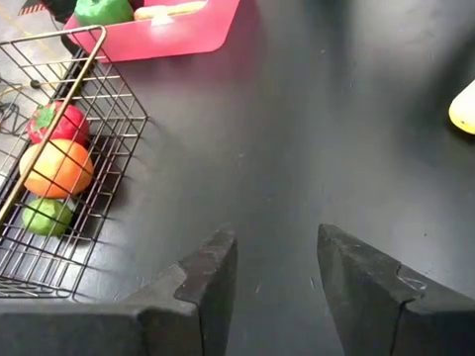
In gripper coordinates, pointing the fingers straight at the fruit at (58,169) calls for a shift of 220 millimetres to the left and 52 millimetres down.
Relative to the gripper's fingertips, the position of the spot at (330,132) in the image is higher.
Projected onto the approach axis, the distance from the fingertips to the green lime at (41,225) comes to 213 millimetres.
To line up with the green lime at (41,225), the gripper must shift left.
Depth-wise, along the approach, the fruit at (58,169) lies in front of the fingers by 235 millimetres.
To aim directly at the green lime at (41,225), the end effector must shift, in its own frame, down.
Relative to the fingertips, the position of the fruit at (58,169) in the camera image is higher.
